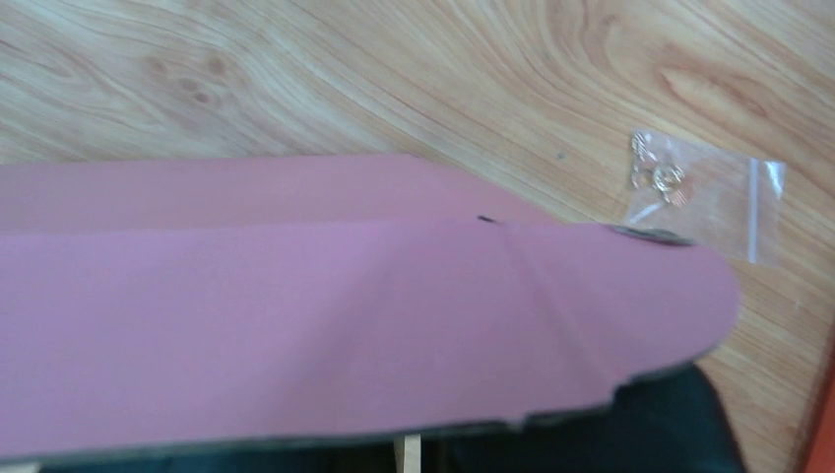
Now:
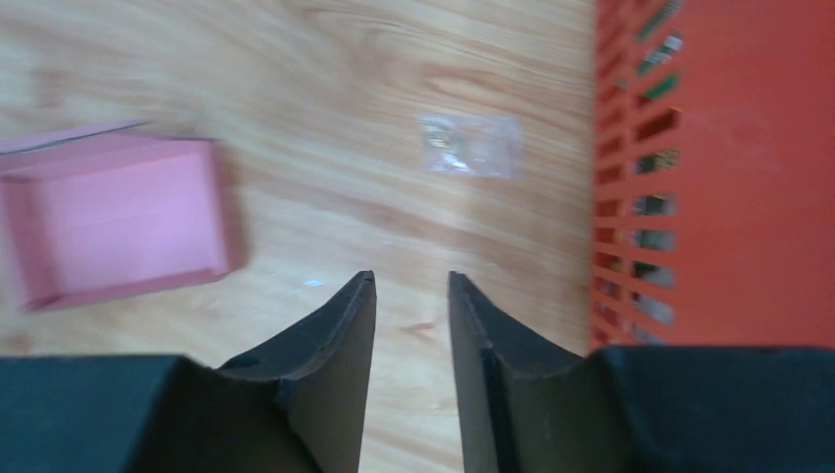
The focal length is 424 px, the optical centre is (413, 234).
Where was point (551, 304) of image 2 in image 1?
[743, 449]
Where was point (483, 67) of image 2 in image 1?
[750, 72]
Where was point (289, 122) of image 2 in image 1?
[418, 90]
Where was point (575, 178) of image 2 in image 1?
[826, 274]
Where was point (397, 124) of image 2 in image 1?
[597, 136]
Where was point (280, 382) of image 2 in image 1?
on the gripper
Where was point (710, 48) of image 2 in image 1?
out of view
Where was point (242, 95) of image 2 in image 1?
[342, 19]
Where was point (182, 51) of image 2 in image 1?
out of view
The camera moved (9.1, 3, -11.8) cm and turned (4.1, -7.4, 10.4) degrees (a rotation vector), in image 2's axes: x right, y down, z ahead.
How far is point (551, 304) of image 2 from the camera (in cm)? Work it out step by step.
In image 1: (743, 449)
Lens distortion: small
Without the rotation = (743, 449) rotated by (-4.1, 7.4, -10.4) degrees = (901, 439)
Parallax in x = 901 - 551 = 350 px
Pixels from centre = 901 - 413 = 488 px
Depth = (focal length × move right - pixels from centre × move ahead) / parallax = (424 × 9.1 - 488 × (-11.8)) / 350 = (3858.4 - (-5758.4)) / 350 = 9616.8 / 350 = 27.5 cm
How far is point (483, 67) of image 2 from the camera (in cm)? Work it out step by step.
In image 1: (750, 72)
Lens distortion: small
Without the rotation = (750, 72) rotated by (-4.1, 7.4, -10.4) degrees = (800, 22)
Parallax in x = 800 - 483 = 317 px
Pixels from centre = 800 - 413 = 387 px
Depth = (focal length × move right - pixels from centre × move ahead) / parallax = (424 × 9.1 - 387 × (-11.8)) / 317 = (3858.4 - (-4566.6)) / 317 = 8425 / 317 = 26.6 cm
